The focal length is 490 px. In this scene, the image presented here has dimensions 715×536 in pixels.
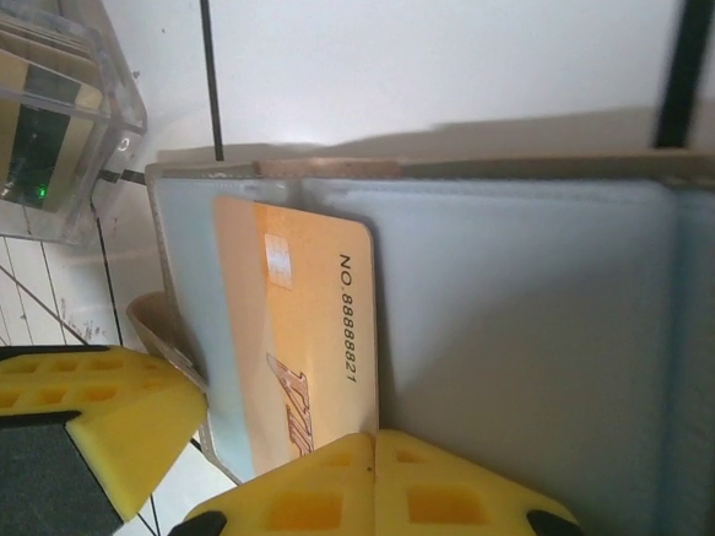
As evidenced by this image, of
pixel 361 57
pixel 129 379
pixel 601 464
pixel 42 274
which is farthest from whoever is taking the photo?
pixel 42 274

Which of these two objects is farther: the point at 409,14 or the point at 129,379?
the point at 129,379

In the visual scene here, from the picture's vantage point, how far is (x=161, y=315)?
6.38 inches

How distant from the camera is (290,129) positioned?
103 millimetres

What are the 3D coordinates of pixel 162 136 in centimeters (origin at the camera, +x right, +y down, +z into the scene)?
(-5.7, -3.8, 14.3)

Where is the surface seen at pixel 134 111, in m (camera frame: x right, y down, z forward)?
(-0.068, -0.047, 0.148)

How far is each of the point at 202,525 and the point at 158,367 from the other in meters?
0.103

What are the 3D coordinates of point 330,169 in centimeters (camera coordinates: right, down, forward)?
(-0.5, -1.9, 9.6)

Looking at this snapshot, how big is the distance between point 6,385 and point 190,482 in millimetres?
92

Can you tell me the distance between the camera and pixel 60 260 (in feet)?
0.835

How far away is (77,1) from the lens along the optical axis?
0.156 metres

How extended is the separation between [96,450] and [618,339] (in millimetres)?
126

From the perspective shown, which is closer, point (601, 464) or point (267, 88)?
point (601, 464)

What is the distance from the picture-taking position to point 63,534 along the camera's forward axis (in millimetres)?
127

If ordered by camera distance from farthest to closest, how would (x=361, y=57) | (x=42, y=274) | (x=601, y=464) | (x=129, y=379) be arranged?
(x=42, y=274) → (x=129, y=379) → (x=361, y=57) → (x=601, y=464)

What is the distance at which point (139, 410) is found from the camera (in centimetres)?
13.4

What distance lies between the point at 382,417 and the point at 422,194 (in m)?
0.044

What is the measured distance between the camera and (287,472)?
7.4 centimetres

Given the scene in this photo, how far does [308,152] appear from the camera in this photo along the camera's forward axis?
0.101 m

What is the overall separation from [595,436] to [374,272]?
41 millimetres

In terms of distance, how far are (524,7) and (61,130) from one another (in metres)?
0.145

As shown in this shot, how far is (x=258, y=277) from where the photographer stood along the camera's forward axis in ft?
0.357

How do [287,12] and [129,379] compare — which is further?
[129,379]
